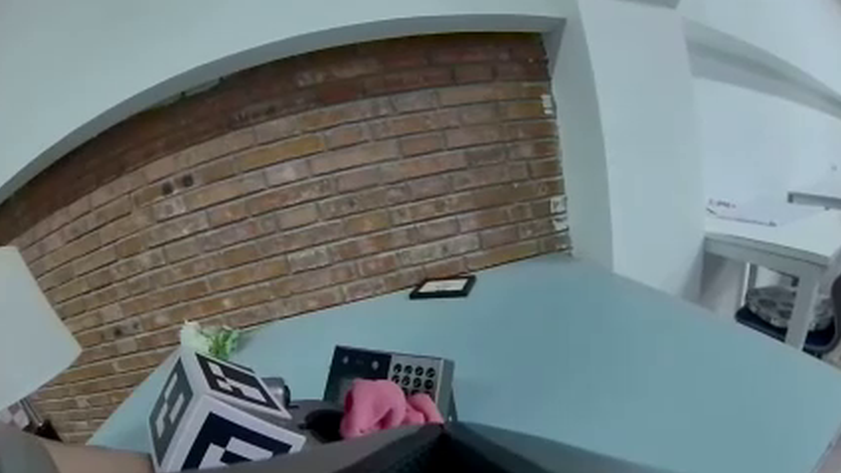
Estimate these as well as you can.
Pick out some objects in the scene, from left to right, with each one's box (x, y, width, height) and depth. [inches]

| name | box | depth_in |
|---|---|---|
| black and white marker cube | [149, 346, 155, 127] | 4.5 |
| green plant | [209, 328, 36, 32] | 22.7 |
| black framed card | [410, 274, 67, 26] | 28.8 |

